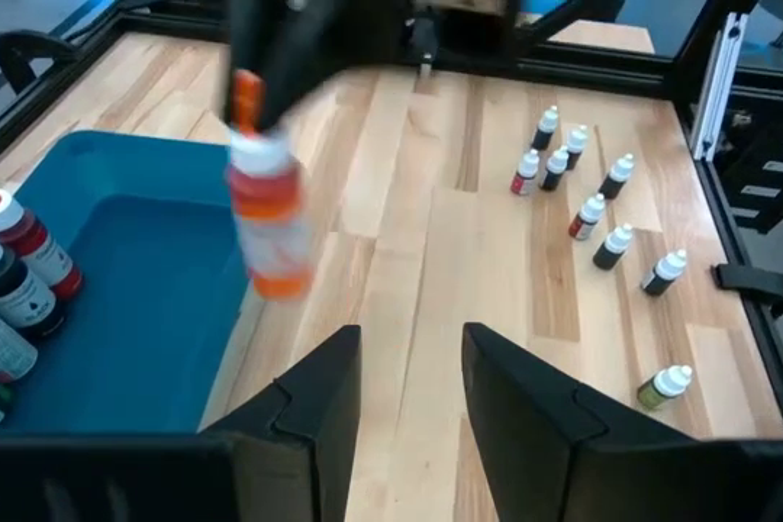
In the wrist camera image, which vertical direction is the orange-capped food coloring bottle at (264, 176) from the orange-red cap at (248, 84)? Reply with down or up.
down
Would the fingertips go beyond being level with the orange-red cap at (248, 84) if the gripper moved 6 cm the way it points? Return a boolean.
false
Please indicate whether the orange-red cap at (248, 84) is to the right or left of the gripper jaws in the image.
left
